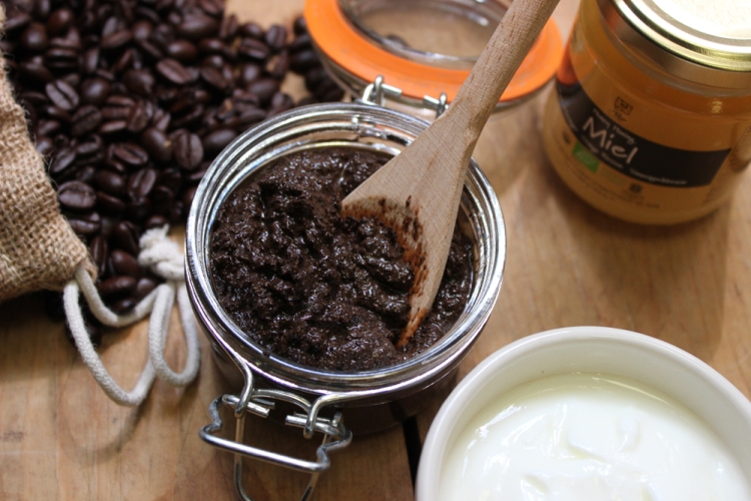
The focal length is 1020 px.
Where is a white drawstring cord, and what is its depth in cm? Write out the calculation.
Pixel: (157, 327)
Edges: (123, 405), (157, 228)
Size in pixels = √((157 − 123)² + (405 − 228)²) = 180 px
Physical size ≈ 5.7 cm
Distance from the camera = focal length × physical size / size in pixels = 1020 × 5.7 / 180 = 32.3 cm
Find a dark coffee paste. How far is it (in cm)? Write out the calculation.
Pixel: (323, 267)
Edges: (225, 200), (436, 341)
Size in pixels = √((436 − 225)² + (341 − 200)²) = 254 px
Physical size ≈ 7.5 cm
Distance from the camera = focal length × physical size / size in pixels = 1020 × 7.5 / 254 = 30.1 cm
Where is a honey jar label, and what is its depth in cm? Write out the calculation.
Pixel: (630, 145)
Edges: (562, 111), (710, 181)
Size in pixels = √((710 − 562)² + (181 − 111)²) = 164 px
Physical size ≈ 5.4 cm
Distance from the camera = focal length × physical size / size in pixels = 1020 × 5.4 / 164 = 33.6 cm
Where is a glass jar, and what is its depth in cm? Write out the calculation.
Pixel: (323, 385)
Edges: (311, 481), (350, 105)
Size in pixels = √((350 − 311)² + (481 − 105)²) = 378 px
Physical size ≈ 10.9 cm
Distance from the camera = focal length × physical size / size in pixels = 1020 × 10.9 / 378 = 29.4 cm
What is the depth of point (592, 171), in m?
0.353
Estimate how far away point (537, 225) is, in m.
0.368
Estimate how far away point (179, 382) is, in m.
0.319
